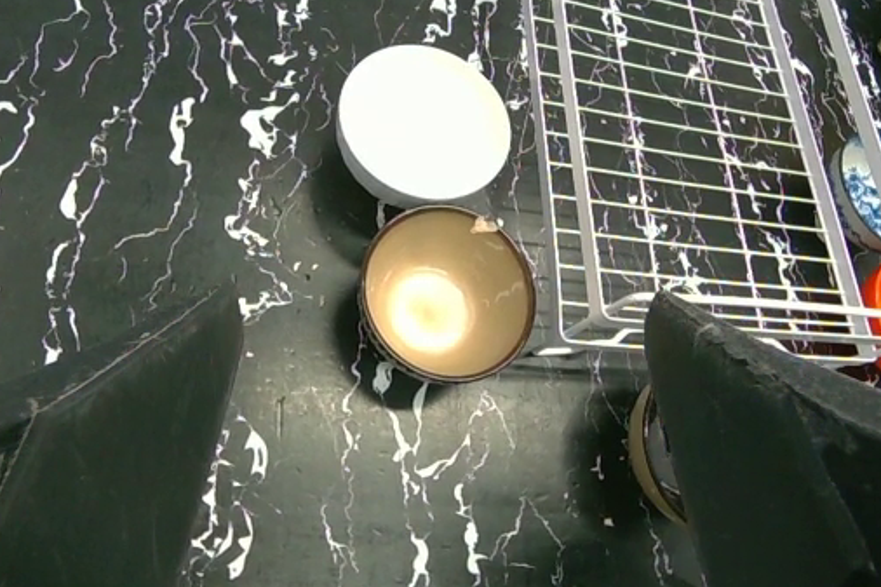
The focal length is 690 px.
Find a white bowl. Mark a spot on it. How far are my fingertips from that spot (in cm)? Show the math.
Where the fingertips would meet: at (440, 299), depth ≈ 14.9 cm
White bowl: at (423, 129), depth ≈ 44.9 cm
Ahead = object depth - fingertip depth = 44.9 - 14.9 = 30.0 cm
Right of the fingertips ≈ -1.4 cm
Down from the fingertips ≈ -7.3 cm
Total distance = √(ahead² + right² + down²) = √(30.0² + (-1.4)² + (-7.3)²) = 30.9 cm
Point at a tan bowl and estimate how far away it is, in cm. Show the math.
Location: (448, 290)
Edges: (448, 208), (448, 380)
Size in the image = 380 - 208 = 172 px
Actual size ≈ 10.8 cm
Depth = focal length × actual size / size in the image = 690 × 10.8 / 172 = 43.3 cm
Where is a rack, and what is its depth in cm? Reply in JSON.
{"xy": [683, 171], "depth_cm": 59.2}
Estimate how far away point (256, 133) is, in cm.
48.1
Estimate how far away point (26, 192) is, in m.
0.42
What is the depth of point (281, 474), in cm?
40.0
